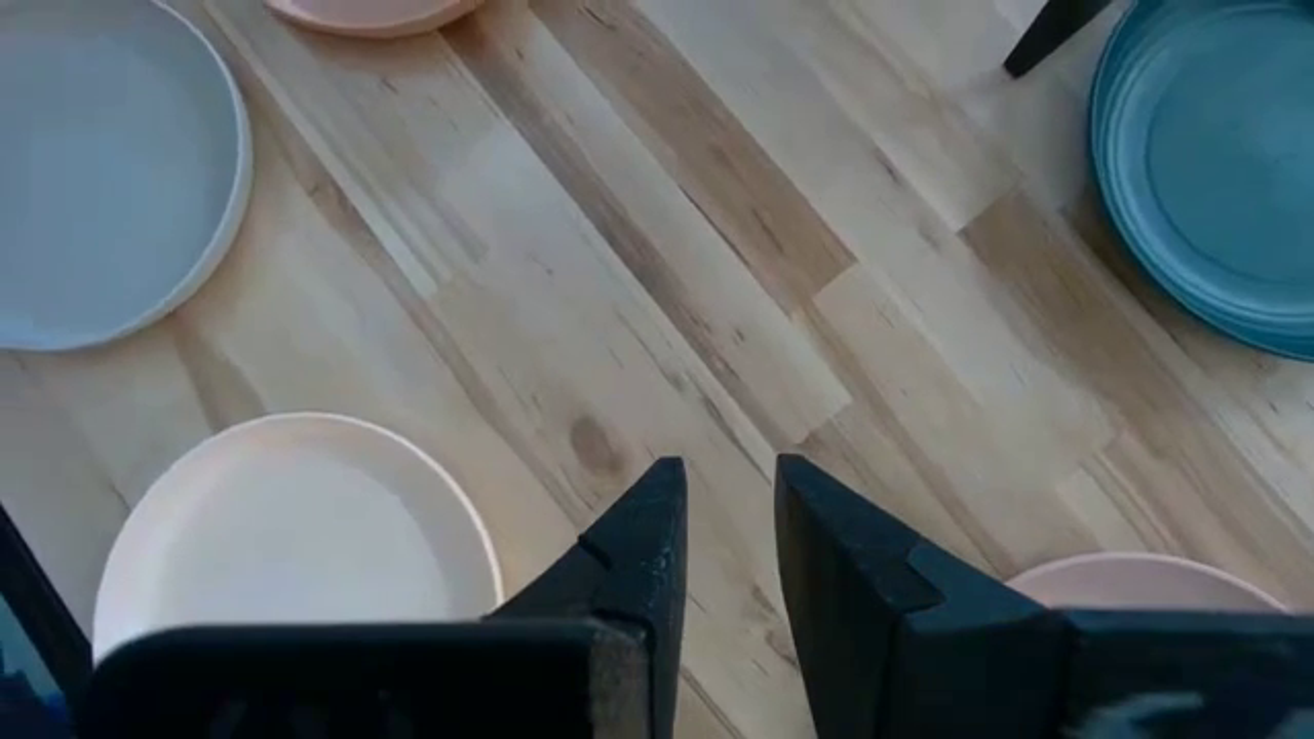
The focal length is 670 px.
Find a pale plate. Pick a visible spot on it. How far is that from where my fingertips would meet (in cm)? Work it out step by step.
Where the fingertips would meet: at (732, 484), depth: about 10.9 cm
Pale plate: at (302, 524), depth: about 31.7 cm
Ahead = object depth - fingertip depth = 31.7 - 10.9 = 20.8 cm
Right of the fingertips: about -18.6 cm
Down from the fingertips: about 5.5 cm
Straight-line distance = sqrt(ahead^2 + right^2 + down^2) = sqrt(20.8^2 + (-18.6)^2 + 5.5^2) = 28.4 cm
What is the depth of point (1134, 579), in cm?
29.3
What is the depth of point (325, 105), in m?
0.342
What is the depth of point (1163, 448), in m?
0.301
